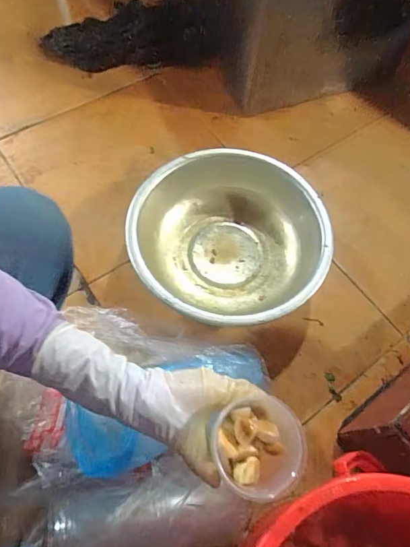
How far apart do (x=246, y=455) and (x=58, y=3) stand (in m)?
1.307

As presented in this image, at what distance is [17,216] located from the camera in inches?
16.05

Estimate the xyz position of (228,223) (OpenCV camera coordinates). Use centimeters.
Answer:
(4.7, -10.0, 79.3)

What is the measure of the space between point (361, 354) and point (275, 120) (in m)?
0.555

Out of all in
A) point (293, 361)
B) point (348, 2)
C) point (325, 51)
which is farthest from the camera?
point (325, 51)

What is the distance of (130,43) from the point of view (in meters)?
0.990

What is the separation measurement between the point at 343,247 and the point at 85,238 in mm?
512

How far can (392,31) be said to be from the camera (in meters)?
0.834

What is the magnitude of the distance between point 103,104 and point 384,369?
32.08 inches

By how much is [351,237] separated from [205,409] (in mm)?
573

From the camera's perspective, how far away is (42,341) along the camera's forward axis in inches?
13.94

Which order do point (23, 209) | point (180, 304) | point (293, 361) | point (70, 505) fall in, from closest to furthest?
point (23, 209) < point (70, 505) < point (180, 304) < point (293, 361)

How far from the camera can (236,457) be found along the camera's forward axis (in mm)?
369

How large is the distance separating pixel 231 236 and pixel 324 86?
18.16 inches

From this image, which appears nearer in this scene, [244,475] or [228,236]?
[244,475]

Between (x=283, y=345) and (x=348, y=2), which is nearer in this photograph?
(x=283, y=345)

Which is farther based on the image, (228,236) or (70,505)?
(228,236)

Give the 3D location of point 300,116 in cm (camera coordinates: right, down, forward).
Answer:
(22.3, -36.4, 92.3)

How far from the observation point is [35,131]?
2.944 ft

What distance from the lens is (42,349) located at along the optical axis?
35.6 cm

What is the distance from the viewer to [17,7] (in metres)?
1.148

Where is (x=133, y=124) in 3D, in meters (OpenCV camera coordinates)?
(-0.157, -0.329, 0.891)

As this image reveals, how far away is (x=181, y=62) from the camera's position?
99.0 cm
